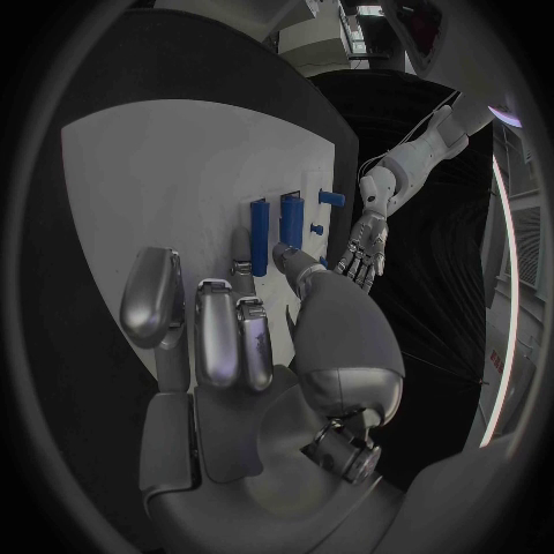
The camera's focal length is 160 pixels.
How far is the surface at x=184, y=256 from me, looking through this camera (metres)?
About 0.096 m.
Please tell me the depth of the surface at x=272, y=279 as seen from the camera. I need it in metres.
The depth is 0.201 m.
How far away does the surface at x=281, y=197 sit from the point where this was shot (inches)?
About 5.6 in from the camera.
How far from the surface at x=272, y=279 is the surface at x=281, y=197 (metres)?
It comes to 0.087 m.
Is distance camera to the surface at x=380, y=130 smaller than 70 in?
Yes
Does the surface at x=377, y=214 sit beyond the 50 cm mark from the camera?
No
